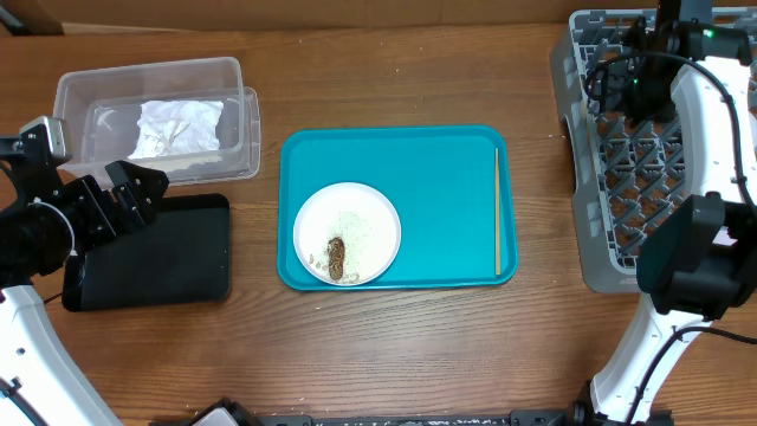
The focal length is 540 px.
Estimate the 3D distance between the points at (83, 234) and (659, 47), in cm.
64.4
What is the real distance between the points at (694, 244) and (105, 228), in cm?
54.8
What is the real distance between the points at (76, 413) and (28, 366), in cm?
4.4
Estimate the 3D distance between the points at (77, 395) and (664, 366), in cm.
57.6
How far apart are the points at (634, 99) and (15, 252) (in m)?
0.730
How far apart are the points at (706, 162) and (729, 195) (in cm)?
4.1
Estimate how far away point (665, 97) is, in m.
0.692
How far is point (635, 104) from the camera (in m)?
0.746
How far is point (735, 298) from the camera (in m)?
0.526
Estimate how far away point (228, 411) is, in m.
0.686
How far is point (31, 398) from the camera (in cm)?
35.8
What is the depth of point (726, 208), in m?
0.496
